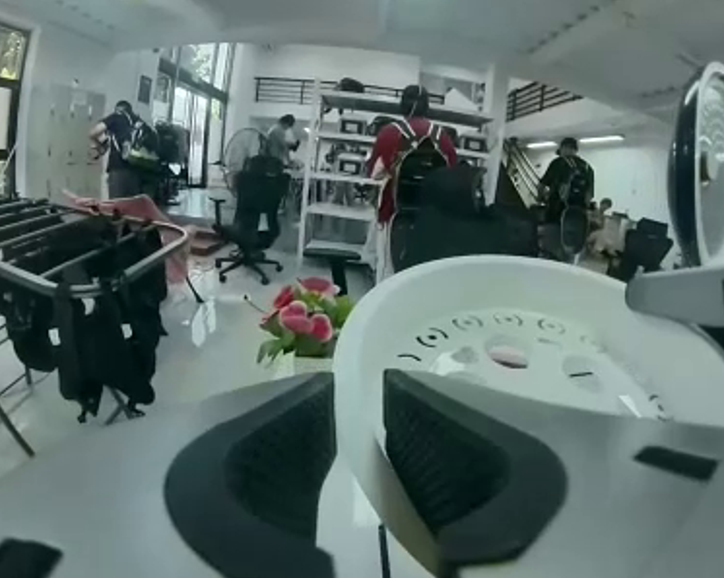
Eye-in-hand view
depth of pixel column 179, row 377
138.4 centimetres
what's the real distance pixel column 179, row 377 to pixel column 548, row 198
345.5 centimetres
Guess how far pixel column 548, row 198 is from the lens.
266.4 centimetres
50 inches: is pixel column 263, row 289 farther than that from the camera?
Yes
